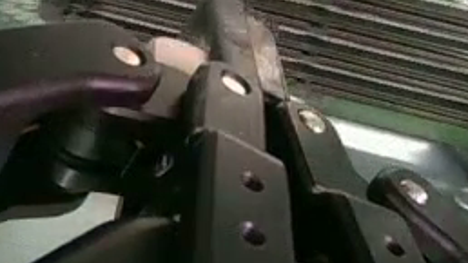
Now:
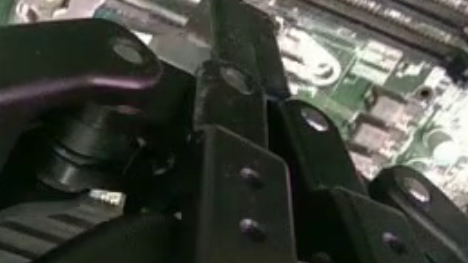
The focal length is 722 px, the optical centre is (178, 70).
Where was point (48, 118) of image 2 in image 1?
on the gripper
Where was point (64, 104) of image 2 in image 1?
on the gripper
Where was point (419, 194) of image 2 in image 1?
on the gripper
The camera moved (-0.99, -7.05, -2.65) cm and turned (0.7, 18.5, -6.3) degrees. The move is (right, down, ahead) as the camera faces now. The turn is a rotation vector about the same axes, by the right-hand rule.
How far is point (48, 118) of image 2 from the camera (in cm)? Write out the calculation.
Same point in image 1: it moves with the camera, so can't triangulate
Estimated depth ≈ 10.8 cm
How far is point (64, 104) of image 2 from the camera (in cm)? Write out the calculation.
Same point in image 1: it moves with the camera, so can't triangulate
Estimated depth ≈ 10.3 cm
